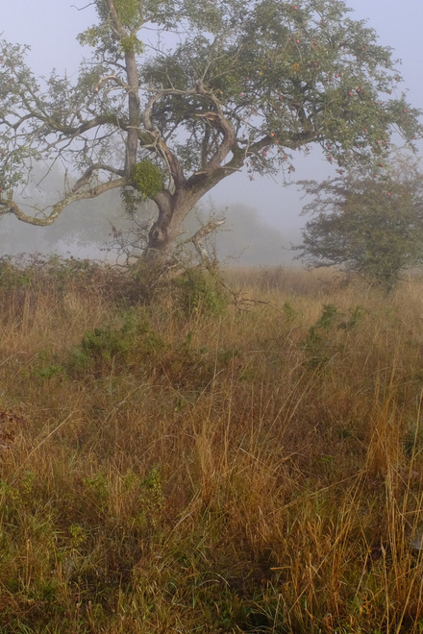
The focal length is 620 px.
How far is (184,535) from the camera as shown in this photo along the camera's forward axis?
345 centimetres

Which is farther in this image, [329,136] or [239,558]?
[329,136]

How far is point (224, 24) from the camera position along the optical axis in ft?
43.6

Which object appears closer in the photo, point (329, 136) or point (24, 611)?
point (24, 611)

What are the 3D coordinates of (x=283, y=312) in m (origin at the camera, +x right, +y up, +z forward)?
(1.08, 0.08, 9.60)

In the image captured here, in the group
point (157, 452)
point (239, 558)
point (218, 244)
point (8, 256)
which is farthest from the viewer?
point (218, 244)

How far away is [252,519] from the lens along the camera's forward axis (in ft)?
11.7

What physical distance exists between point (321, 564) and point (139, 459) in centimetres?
164

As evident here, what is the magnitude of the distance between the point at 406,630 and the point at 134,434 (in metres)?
2.38

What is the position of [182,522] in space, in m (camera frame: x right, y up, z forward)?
(-0.17, -1.13, 3.48)

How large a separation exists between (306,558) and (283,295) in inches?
405

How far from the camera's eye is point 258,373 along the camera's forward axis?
6.04 m

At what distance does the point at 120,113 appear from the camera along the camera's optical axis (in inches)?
513

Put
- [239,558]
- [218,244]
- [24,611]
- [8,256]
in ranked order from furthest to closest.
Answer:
[218,244], [8,256], [239,558], [24,611]

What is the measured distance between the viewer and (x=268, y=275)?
18.4 m

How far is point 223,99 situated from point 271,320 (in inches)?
257

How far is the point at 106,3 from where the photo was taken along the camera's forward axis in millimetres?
13140

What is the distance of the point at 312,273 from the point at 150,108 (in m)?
9.88

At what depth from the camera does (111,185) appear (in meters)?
12.7

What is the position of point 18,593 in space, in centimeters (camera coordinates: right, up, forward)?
(-91, -129, 291)

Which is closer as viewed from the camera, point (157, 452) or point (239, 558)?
point (239, 558)

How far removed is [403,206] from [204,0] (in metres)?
6.71

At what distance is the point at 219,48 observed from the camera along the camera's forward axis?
42.7 feet
